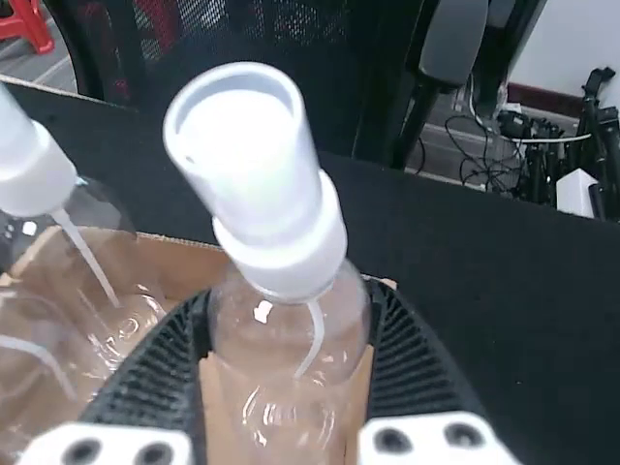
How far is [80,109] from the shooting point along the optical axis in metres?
0.310

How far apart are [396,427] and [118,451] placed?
4.7cm

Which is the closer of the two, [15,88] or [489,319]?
[489,319]

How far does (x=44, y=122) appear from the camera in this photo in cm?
30.2

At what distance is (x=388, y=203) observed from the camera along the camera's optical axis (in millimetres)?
269

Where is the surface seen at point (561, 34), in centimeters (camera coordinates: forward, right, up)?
(118.4, 68.8, 52.0)

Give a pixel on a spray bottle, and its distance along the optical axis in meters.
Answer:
(263, 224), 0.076 meters

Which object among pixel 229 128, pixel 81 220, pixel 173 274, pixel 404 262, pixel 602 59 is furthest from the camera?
pixel 602 59

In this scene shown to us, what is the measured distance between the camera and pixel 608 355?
0.218 meters

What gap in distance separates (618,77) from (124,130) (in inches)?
49.11

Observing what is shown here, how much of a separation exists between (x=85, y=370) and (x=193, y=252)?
2.82 inches

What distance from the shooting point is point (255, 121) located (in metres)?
0.067

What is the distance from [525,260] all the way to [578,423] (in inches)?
3.42

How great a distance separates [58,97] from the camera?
31.7 centimetres

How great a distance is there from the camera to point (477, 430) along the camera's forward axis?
76 millimetres

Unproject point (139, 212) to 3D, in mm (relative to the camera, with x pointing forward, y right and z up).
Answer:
(260, -98, 9)

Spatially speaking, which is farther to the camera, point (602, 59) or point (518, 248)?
point (602, 59)

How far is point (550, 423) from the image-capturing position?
198mm
